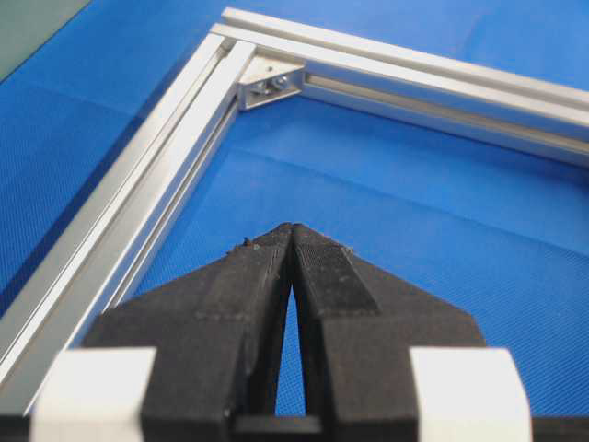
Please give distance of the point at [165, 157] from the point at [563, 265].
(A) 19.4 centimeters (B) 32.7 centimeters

A

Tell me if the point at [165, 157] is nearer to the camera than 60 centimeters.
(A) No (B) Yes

B

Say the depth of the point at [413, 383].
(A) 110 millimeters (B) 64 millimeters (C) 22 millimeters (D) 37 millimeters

B

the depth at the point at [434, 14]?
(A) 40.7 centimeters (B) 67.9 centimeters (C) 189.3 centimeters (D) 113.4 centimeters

A

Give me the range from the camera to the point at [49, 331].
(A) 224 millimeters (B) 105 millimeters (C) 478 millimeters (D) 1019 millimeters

A

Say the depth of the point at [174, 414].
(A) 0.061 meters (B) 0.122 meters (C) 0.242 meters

A

